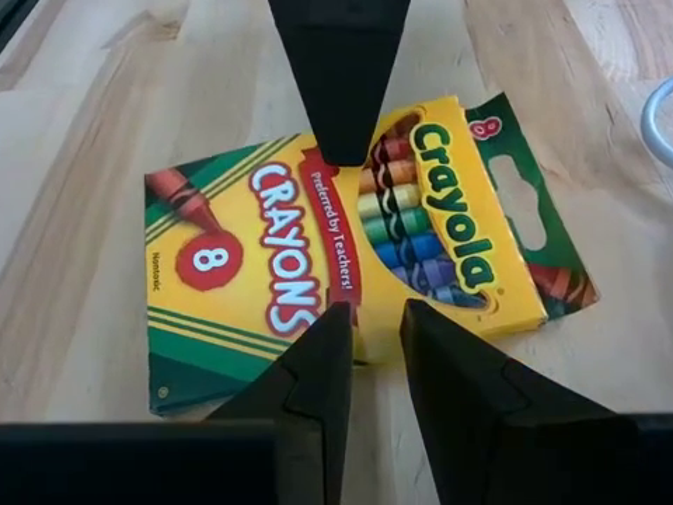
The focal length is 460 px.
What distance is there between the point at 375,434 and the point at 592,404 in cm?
4.9

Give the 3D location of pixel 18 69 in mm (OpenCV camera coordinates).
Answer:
(-134, -77, 193)

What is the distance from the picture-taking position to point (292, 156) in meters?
0.132

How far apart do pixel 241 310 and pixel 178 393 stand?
23 millimetres

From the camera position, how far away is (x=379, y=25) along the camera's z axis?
0.323 ft

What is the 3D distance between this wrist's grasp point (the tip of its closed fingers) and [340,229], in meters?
0.027

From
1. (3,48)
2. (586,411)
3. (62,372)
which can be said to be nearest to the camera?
(586,411)

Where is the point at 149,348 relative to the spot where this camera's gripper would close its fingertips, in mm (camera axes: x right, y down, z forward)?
(-57, 6, 1)

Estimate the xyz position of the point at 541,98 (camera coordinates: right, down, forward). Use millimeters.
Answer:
(67, -50, 146)

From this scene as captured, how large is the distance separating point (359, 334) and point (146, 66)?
0.479ft

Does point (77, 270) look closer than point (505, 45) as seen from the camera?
Yes

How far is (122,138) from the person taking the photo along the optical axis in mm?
160

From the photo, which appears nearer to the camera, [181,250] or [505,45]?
[181,250]

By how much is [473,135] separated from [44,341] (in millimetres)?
130

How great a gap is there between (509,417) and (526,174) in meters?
0.084

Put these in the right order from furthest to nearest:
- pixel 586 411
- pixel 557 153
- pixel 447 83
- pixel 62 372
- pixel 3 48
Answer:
pixel 3 48, pixel 447 83, pixel 557 153, pixel 62 372, pixel 586 411

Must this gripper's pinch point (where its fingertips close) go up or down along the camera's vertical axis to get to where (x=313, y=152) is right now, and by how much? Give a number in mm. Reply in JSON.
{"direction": "up", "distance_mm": 46}

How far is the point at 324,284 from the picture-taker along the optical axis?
10.9 cm

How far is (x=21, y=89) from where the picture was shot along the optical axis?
0.184 meters

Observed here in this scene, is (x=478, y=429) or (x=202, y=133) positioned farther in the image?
(x=202, y=133)

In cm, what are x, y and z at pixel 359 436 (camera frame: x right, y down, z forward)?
(0.5, 4.0, 9.8)

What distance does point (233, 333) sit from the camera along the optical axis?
108 millimetres

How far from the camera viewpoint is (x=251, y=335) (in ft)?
0.352

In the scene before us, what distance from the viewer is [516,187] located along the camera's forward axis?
0.123 metres

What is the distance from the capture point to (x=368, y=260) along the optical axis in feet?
0.362

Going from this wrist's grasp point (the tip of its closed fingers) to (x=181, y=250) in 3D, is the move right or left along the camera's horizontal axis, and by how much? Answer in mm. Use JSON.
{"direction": "left", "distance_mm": 54}

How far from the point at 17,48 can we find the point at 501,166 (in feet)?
0.698
